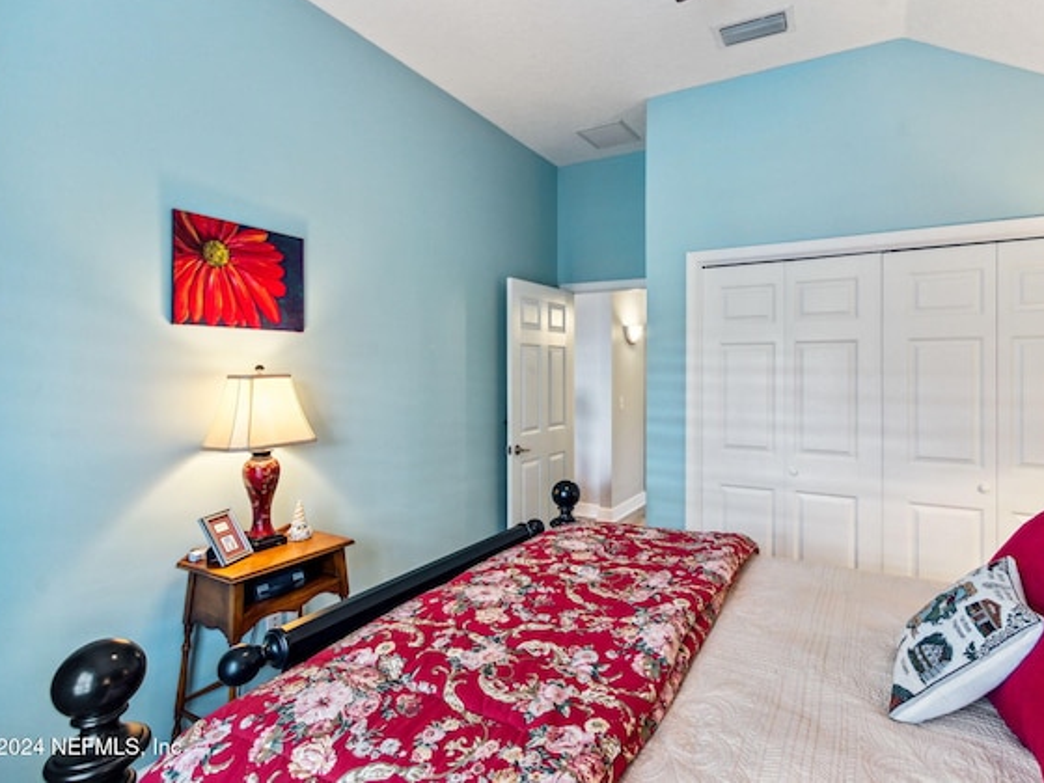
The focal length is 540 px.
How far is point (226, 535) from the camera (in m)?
1.810
